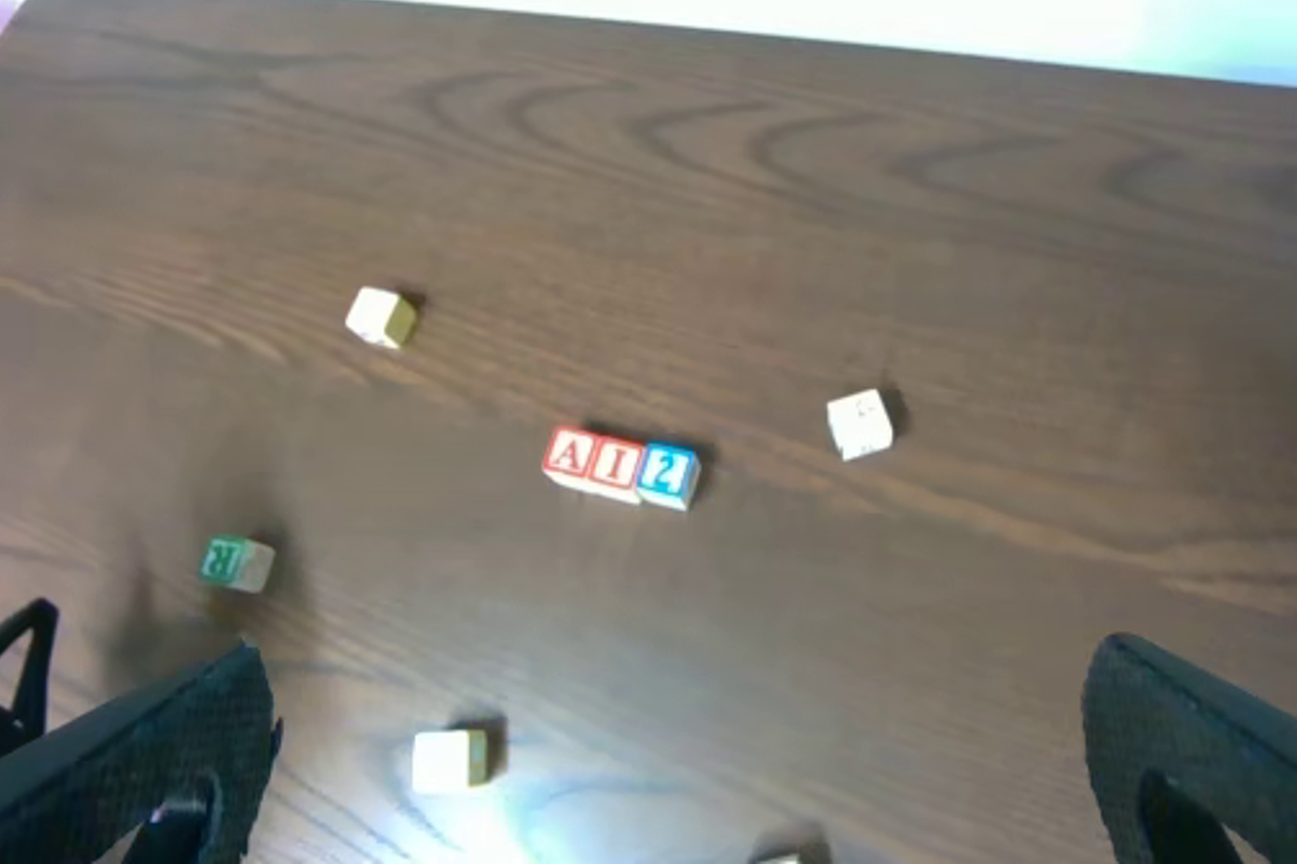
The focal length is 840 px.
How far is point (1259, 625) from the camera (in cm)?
43.6
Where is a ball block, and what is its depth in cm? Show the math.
Pixel: (235, 568)
Opposite edges: (203, 555), (268, 571)
Size in pixels = √((268 − 203)² + (571 − 555)²) = 67 px
True size ≈ 4.1 cm
Depth = focal length × true size / size in pixels = 840 × 4.1 / 67 = 51.4 cm
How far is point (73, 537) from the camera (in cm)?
60.4
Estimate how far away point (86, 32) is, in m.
0.82
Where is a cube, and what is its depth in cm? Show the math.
Pixel: (382, 313)
Opposite edges: (354, 303), (411, 332)
Size in pixels = √((411 − 354)² + (332 − 303)²) = 64 px
True size ≈ 4.4 cm
Depth = focal length × true size / size in pixels = 840 × 4.4 / 64 = 57.8 cm
